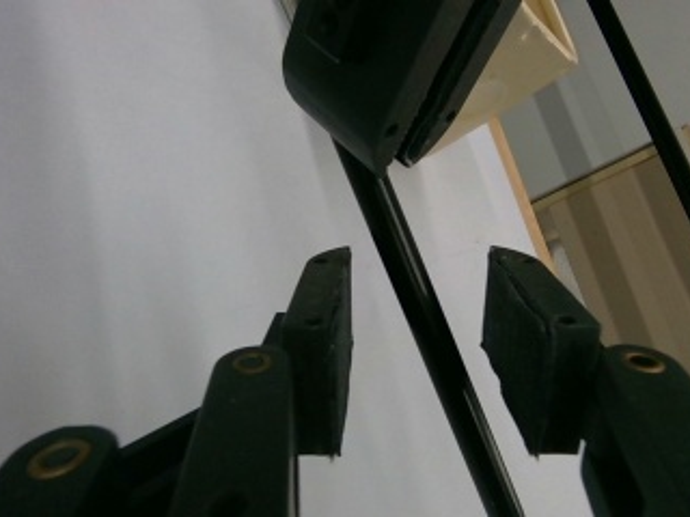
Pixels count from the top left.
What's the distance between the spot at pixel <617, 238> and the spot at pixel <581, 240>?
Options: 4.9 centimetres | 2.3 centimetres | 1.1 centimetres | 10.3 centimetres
10.3 centimetres
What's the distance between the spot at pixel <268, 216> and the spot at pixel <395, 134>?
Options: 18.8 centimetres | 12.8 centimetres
12.8 centimetres
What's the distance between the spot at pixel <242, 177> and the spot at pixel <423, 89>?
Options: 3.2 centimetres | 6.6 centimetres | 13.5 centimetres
13.5 centimetres
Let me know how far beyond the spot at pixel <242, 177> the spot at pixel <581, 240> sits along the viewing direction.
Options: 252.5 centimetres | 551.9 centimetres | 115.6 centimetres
115.6 centimetres
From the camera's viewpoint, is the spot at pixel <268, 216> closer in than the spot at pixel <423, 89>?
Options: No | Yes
No
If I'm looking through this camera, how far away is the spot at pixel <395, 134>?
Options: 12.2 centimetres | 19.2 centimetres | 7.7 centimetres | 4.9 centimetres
7.7 centimetres
